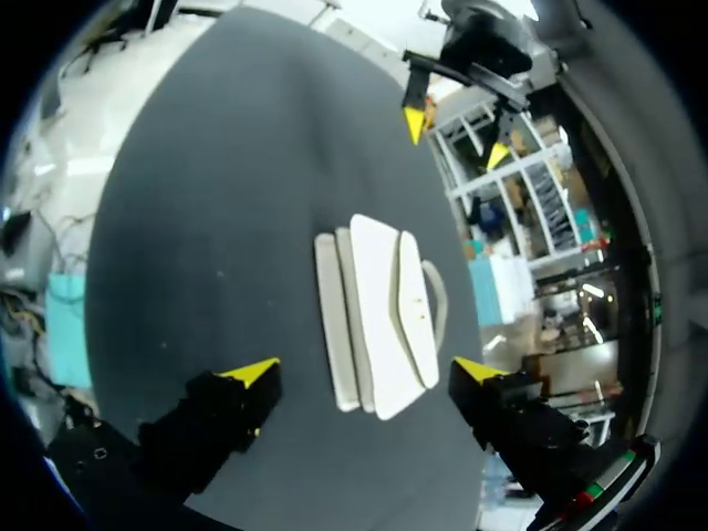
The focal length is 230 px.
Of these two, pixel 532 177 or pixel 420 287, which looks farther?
pixel 532 177

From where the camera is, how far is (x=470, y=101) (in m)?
2.386

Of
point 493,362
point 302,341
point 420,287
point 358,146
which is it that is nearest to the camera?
point 302,341

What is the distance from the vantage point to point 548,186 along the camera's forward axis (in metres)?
1.900

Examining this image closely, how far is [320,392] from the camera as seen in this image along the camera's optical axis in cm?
21.7

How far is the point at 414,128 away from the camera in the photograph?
19.6cm

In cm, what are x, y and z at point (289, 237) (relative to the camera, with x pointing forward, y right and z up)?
(23.9, -7.8, 4.0)

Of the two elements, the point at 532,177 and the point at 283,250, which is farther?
the point at 532,177

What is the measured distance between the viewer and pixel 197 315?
6.17 inches

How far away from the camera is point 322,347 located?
9.19 inches

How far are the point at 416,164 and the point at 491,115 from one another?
3.143 m

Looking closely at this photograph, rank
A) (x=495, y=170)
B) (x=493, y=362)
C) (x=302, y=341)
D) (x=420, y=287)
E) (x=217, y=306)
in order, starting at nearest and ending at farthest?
(x=217, y=306) < (x=302, y=341) < (x=420, y=287) < (x=495, y=170) < (x=493, y=362)

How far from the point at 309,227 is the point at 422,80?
205 millimetres

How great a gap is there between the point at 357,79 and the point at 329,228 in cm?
50.3

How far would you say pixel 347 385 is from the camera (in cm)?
23.1

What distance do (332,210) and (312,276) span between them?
0.095 m

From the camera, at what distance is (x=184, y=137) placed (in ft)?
0.541

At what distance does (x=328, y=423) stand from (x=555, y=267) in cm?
312.3

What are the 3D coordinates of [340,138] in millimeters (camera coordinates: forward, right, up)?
(341, -37, 225)

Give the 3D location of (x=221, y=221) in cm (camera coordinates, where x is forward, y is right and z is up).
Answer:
(18.9, -13.3, 5.0)

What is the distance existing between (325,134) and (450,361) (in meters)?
0.457

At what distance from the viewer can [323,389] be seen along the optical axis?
0.722 ft

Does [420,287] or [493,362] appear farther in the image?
[493,362]
